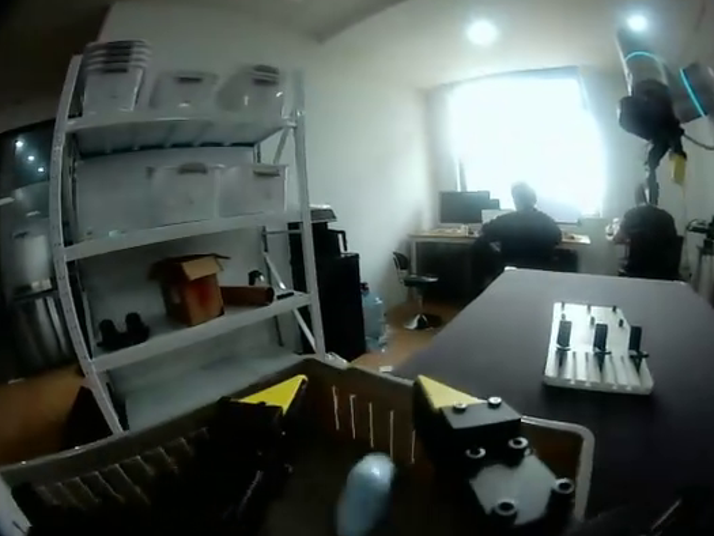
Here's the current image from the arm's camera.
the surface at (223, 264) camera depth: 5.1 ft
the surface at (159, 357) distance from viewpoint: 4.2 ft
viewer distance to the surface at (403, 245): 9.4 ft
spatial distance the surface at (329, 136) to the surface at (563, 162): 7.5 ft
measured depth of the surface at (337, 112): 7.0 ft
